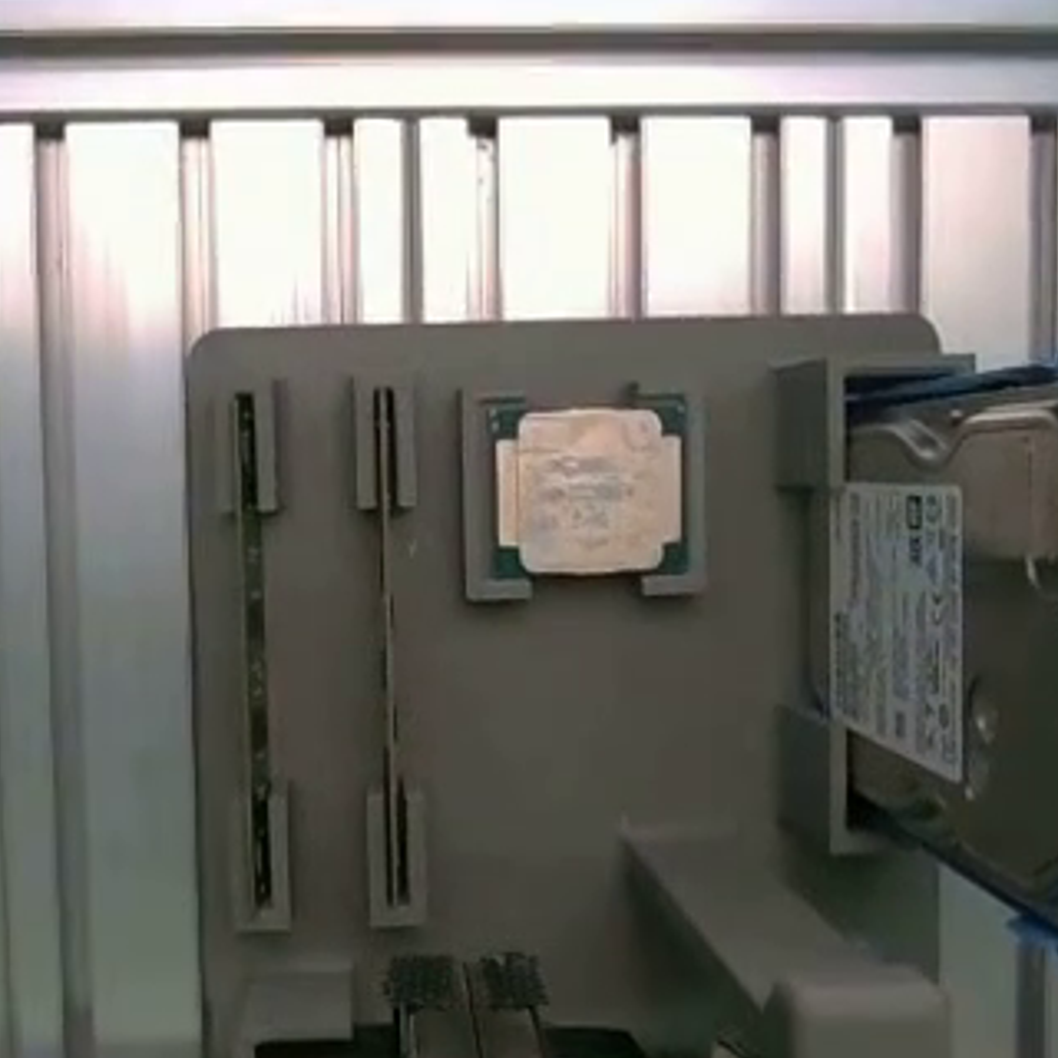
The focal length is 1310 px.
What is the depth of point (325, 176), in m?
0.36
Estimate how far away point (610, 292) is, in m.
0.36
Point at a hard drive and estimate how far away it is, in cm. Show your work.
Position in the image: (1029, 679)
Opposite edges: (1031, 378), (1031, 914)
Size in the image = 914 − 378 = 536 px
Real size ≈ 10.2 cm
Distance = focal length × real size ÷ size in the image = 1310 × 10.2 ÷ 536 = 24.9 cm
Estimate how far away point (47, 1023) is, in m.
0.37
